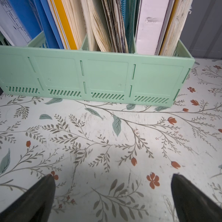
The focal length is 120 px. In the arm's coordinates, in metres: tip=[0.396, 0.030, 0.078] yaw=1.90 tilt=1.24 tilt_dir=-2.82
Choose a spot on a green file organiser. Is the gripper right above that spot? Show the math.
Green file organiser: pixel (81, 77)
Going straight down, the gripper lands at: (109, 200)
Gap right in the image ≈ -0.049 m
Gap up in the image ≈ 0.154 m
Image right, in the arm's axes = (cos(yaw), sin(yaw)) = (cos(1.90), sin(1.90)) = (-0.323, 0.946)
Image up, in the arm's axes = (-sin(yaw), cos(yaw)) = (-0.946, -0.323)
Move = gap right × image right + gap up × image up = -0.049 × (-0.323, 0.946) + 0.154 × (-0.946, -0.323) = (-0.130, -0.096) m
New position = tip + move = (0.396, 0.030) + (-0.130, -0.096) = (0.266, -0.066) m
Distance to move = √((-0.130)² + (-0.096)²) = 0.162 m
Lined up (within 0.02 m)? 0.162 ≥ 0.02, so no
